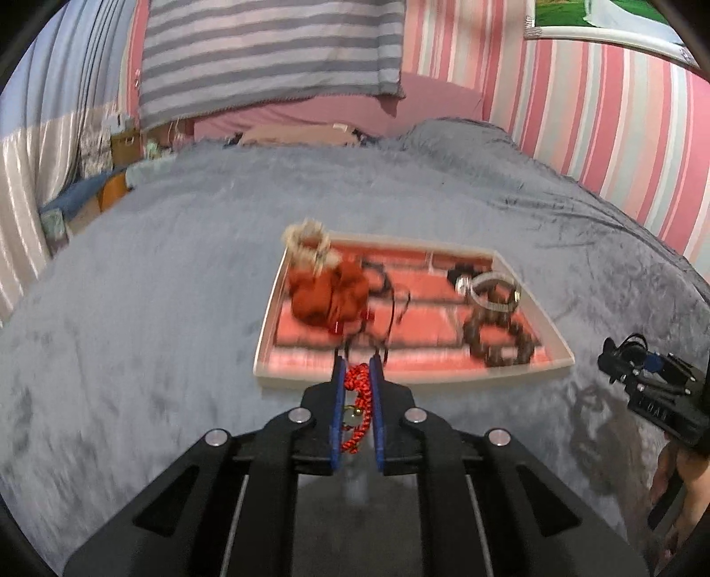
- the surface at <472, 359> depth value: 26.6 centimeters
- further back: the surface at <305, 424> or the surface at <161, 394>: The surface at <161, 394>
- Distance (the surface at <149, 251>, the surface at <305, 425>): 46.5 centimeters
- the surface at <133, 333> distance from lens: 23.5 centimeters
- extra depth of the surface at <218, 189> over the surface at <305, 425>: 55.4 centimeters
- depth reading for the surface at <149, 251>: 36.9 centimeters
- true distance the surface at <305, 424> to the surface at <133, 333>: 29.2 centimeters
